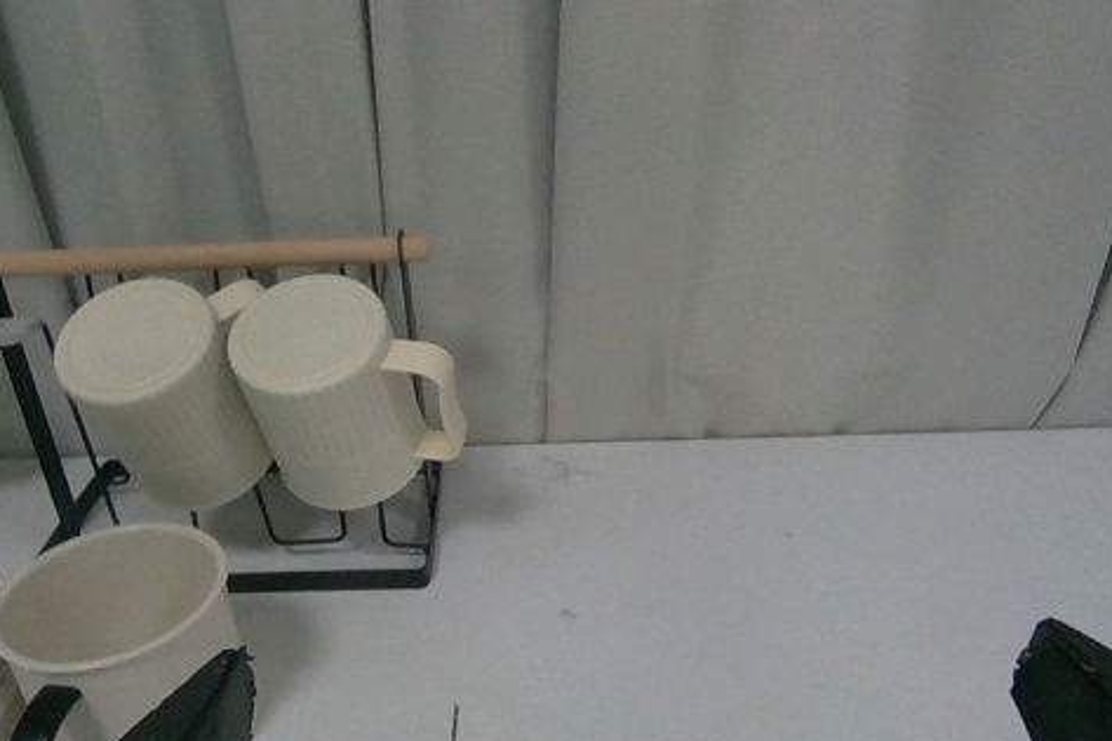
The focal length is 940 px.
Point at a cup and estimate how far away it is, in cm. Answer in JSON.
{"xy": [123, 622], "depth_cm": 44.1}
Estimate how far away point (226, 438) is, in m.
0.458
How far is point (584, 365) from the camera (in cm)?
60.7
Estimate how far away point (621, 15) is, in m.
0.472
